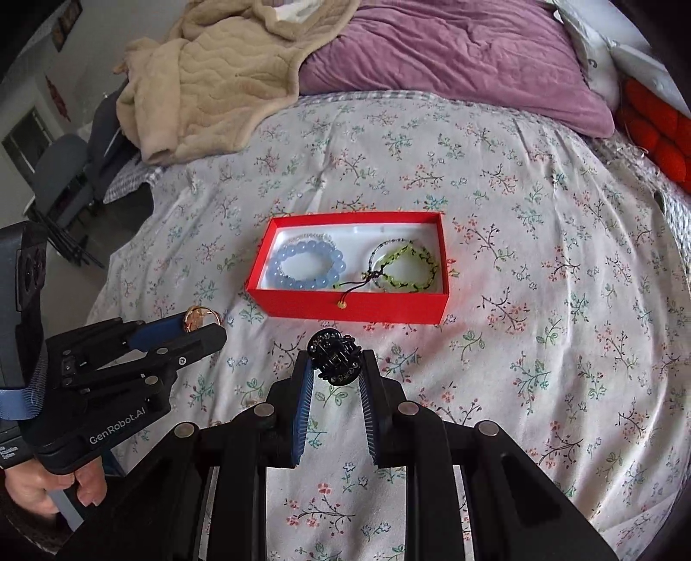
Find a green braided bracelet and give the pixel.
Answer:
(404, 268)

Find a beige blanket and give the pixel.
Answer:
[207, 74]

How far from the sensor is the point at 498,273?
246mm

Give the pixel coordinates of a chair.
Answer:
(61, 173)

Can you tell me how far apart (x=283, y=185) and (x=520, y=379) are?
40.7cm

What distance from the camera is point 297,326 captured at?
0.877 feet

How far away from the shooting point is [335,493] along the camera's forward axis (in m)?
0.18

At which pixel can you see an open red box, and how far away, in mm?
(346,304), 221 mm

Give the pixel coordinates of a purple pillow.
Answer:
(454, 56)

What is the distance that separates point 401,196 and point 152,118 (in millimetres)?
739

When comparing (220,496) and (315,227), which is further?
(315,227)

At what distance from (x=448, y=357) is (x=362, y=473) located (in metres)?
0.12

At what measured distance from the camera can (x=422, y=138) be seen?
0.34 metres

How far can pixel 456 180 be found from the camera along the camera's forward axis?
1.033 ft

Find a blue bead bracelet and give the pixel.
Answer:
(305, 268)

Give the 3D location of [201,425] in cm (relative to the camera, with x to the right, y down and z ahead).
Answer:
(-14.4, 14.1, 22.9)

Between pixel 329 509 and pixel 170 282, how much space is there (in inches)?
14.38

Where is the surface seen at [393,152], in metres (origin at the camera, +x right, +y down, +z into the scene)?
(0.082, -0.209, 0.351)

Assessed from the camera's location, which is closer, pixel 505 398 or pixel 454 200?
pixel 505 398

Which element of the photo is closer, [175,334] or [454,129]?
[175,334]

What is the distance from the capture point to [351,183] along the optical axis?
0.36 meters

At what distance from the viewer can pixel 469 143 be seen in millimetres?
319

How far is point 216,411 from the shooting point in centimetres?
23.6
